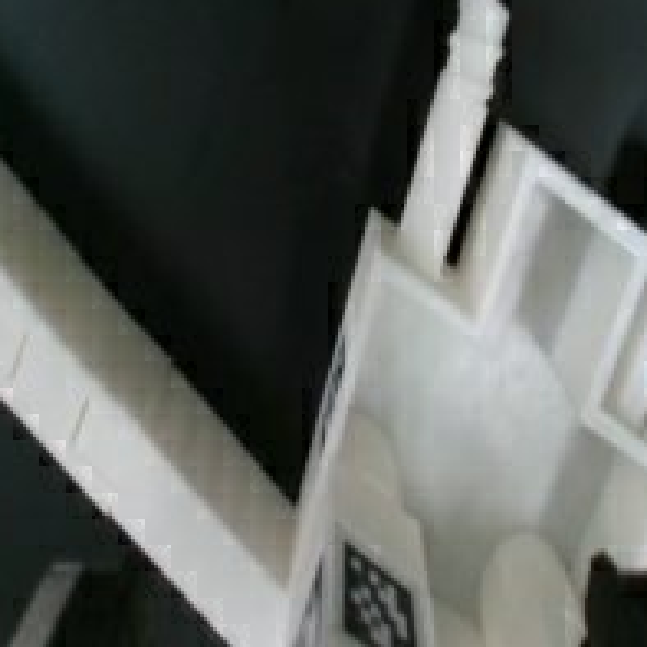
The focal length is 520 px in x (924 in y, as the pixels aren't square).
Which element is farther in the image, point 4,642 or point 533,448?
point 4,642

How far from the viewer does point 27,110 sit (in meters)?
0.17

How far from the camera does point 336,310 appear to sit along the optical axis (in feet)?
0.58

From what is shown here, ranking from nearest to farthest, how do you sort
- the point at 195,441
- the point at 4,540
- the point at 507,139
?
the point at 507,139
the point at 195,441
the point at 4,540

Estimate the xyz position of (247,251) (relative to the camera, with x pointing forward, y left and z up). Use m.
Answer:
(0.175, 0.025, 0.014)

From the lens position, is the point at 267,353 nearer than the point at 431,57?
No

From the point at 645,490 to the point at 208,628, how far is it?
15.7 cm

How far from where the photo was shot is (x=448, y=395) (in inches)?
6.99

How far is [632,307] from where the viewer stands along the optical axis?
140 millimetres

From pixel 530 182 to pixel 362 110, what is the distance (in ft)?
0.18

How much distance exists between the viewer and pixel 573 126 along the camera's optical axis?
162 mm

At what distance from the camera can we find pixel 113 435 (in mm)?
158

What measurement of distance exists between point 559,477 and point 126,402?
14.5 centimetres

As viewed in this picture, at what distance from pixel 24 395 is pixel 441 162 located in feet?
0.42

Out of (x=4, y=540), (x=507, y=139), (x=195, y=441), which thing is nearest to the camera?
(x=507, y=139)

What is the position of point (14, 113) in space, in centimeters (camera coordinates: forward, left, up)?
(17.0, 10.0, 3.8)

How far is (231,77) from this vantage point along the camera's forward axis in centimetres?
16.5

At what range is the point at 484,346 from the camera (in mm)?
173

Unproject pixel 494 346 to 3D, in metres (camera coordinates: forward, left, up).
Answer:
(0.173, -0.057, -0.004)

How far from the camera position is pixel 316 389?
0.18 metres

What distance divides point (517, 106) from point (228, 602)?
0.13 metres

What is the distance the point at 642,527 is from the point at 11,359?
0.19 metres

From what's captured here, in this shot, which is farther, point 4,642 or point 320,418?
point 4,642
